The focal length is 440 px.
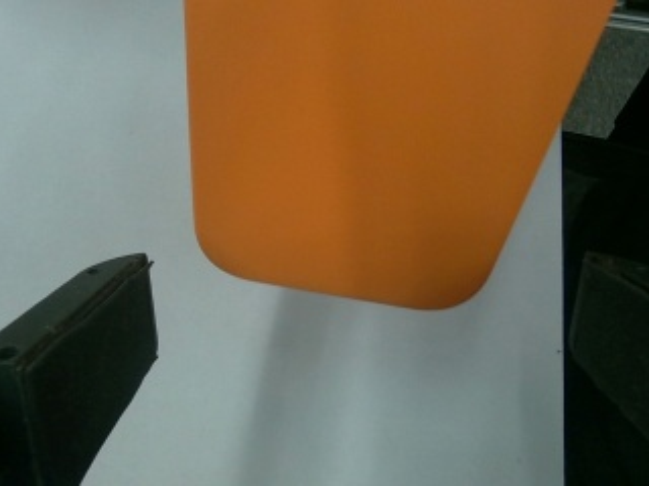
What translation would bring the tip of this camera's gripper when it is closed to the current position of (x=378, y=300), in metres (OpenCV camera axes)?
(0.006, 0.008, 0.001)

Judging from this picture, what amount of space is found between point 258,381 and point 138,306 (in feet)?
0.314

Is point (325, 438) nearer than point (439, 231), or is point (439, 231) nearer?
point (439, 231)

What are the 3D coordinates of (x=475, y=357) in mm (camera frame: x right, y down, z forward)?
(57, 44, 168)

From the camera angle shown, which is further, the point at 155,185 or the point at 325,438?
the point at 155,185

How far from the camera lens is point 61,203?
0.191m

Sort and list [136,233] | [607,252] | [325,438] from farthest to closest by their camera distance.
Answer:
1. [607,252]
2. [136,233]
3. [325,438]

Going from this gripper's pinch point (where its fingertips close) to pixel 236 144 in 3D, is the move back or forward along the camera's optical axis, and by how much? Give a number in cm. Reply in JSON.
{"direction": "back", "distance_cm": 2.0}

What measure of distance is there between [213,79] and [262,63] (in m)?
0.010

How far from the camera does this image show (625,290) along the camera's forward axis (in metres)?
0.070

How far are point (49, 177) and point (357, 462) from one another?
0.585 ft

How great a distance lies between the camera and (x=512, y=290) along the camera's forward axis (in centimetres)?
17.8

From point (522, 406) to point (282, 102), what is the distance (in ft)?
0.462

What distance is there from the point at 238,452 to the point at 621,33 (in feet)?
4.260

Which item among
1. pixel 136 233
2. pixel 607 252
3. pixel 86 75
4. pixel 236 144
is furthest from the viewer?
pixel 607 252

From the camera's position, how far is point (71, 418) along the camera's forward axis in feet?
0.197

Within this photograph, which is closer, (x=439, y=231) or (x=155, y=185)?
(x=439, y=231)

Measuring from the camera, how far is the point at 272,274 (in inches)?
4.44

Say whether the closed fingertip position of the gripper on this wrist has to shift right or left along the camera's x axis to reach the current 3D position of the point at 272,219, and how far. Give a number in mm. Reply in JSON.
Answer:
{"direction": "left", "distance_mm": 20}

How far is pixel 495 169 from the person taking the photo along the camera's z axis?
91 mm

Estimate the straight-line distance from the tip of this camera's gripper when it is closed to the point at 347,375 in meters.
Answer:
0.067

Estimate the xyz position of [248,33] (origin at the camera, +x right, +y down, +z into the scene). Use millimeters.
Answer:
(-14, -38, 80)

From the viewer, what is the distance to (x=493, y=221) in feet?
0.321

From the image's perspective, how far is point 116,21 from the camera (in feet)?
0.753

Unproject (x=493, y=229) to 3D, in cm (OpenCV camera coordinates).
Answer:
(3.8, -0.3, 9.9)

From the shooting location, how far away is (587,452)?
0.721 ft

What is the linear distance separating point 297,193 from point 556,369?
0.130 metres
